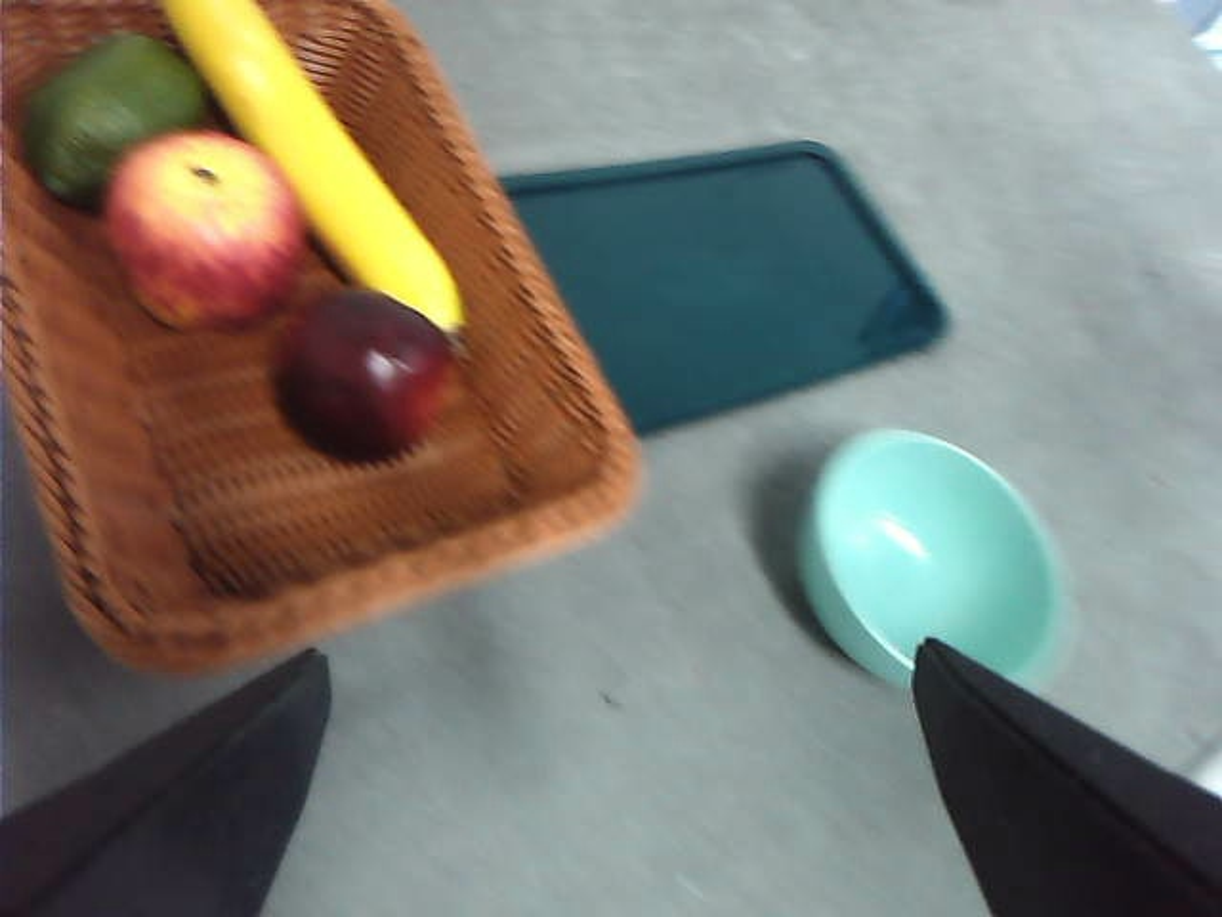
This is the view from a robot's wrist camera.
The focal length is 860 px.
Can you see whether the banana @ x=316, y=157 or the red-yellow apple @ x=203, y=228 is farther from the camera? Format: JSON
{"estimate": "banana"}
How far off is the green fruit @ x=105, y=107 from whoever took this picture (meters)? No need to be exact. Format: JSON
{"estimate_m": 0.34}
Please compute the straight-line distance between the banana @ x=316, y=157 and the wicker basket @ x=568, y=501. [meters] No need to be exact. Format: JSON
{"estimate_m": 0.18}
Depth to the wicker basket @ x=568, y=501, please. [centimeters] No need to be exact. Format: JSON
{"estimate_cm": 33}
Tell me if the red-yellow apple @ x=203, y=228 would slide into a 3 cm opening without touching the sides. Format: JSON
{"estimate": false}
